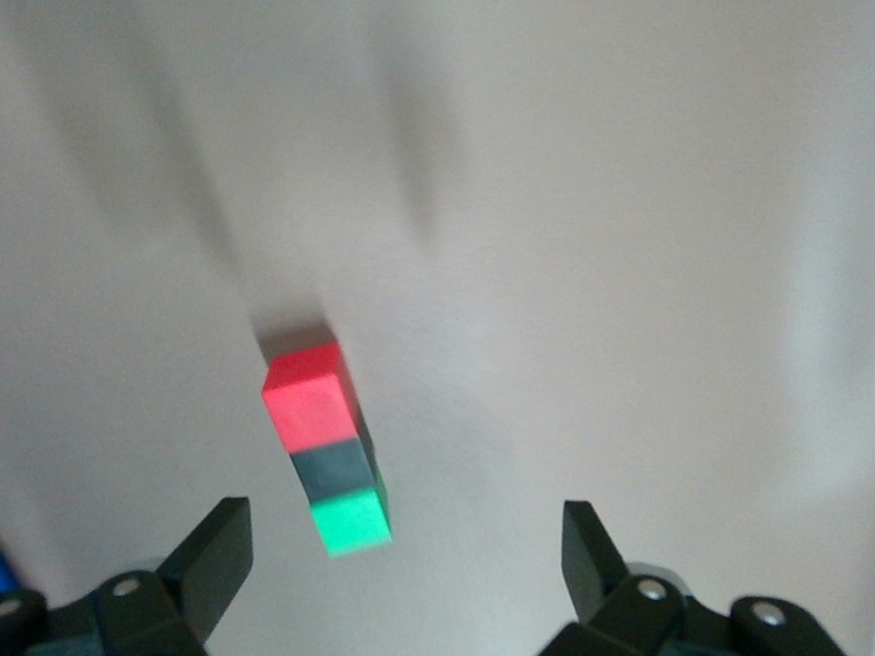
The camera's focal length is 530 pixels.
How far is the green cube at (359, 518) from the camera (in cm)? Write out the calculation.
Real size ~ 3.3 cm
Edges: (320, 534), (386, 509)
Size in pixels = sqrt((386 - 320)**2 + (534 - 509)**2) = 71 px
Distance = focal length * real size / size in pixels = 530 * 3.3 / 71 = 24.6 cm
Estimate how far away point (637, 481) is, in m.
0.30
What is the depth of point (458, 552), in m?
0.30
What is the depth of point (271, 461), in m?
0.26
